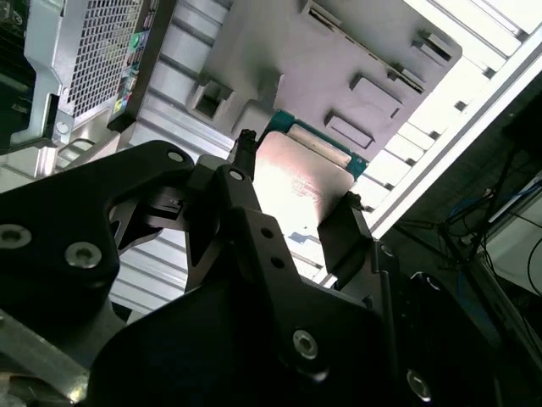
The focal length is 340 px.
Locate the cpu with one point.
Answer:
(295, 181)

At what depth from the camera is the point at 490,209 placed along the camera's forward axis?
1.15 metres

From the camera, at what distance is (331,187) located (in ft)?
0.47

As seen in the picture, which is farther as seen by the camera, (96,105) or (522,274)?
(522,274)

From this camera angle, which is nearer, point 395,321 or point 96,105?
point 395,321

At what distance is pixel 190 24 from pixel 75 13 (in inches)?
6.32

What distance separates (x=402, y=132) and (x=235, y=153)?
0.31 meters

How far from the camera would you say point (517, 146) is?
3.972 feet

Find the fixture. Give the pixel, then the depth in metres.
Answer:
(339, 51), 0.336 metres

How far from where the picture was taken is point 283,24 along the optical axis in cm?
32.7

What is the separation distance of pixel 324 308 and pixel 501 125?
4.616 feet

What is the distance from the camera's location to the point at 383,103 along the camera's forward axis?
1.154 feet

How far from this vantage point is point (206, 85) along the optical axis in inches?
13.17

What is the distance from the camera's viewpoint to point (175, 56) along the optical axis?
1.165 feet

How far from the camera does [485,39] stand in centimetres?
32.7

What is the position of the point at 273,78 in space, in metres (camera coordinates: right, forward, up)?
(0.004, 0.341, 0.125)

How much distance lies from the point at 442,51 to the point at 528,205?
118.3 cm

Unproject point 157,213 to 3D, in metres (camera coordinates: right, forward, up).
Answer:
(-0.034, 0.103, -0.003)
